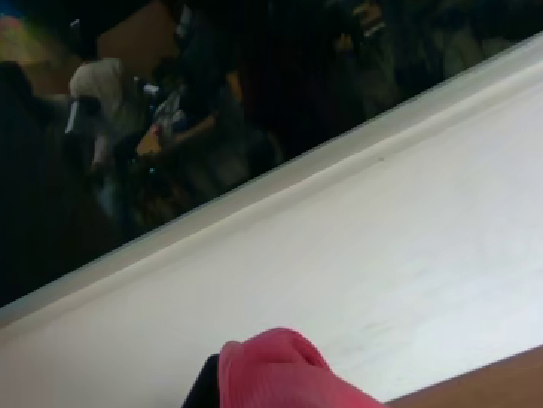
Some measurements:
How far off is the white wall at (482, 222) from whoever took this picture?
Approximately 0.580 m
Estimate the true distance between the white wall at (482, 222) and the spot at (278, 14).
Approximately 0.335 m
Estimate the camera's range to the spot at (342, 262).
Approximately 0.600 m
